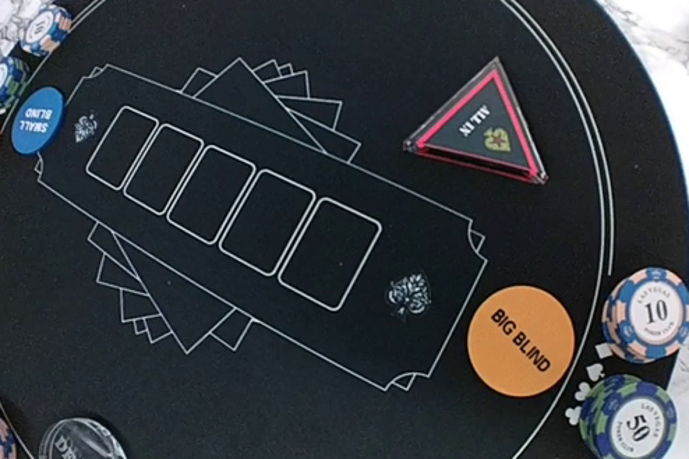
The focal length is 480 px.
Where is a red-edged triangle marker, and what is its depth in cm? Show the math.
Position in the image: (477, 131)
Endpoints: (448, 100), (521, 179)
Apparent size = sqrt((521 - 448)^2 + (179 - 100)^2) = 108 px
True size ≈ 5.2 cm
Depth = focal length * true size / apparent size = 480 * 5.2 / 108 = 23.1 cm
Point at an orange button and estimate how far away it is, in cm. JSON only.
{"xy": [520, 336], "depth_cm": 20.3}
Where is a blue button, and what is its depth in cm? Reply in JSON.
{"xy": [38, 120], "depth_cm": 25.7}
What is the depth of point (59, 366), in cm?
22.6
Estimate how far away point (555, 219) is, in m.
0.215
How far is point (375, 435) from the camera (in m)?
0.204
